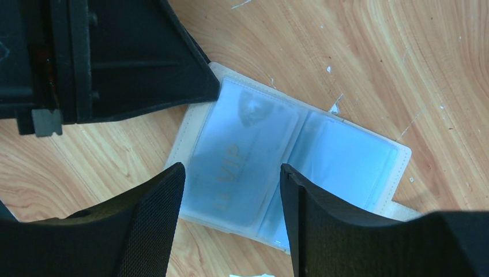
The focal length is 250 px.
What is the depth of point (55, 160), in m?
0.166
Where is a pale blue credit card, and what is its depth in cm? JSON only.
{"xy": [233, 170], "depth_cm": 17.3}
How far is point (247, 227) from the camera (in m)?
0.179
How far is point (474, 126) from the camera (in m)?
0.182
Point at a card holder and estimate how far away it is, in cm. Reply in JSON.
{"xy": [255, 131], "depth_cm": 17.0}
